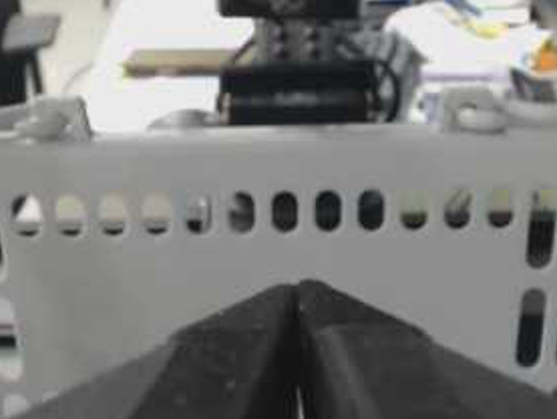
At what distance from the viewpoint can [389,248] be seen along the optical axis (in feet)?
1.25

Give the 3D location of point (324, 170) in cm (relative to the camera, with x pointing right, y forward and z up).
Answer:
(1.3, 37.1, 1.1)

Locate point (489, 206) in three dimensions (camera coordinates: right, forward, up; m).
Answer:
(0.061, 0.379, 0.001)

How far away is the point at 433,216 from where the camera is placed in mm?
381

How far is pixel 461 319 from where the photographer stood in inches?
15.43

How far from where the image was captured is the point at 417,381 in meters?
0.11

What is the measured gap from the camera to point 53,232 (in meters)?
0.38

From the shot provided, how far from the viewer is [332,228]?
377 millimetres

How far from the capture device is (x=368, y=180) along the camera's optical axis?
0.37 metres

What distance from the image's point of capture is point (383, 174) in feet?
1.22

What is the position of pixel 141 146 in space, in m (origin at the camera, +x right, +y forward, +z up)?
(-0.039, 0.371, 0.018)

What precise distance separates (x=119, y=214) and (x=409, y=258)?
85 mm

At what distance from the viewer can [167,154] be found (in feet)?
1.22
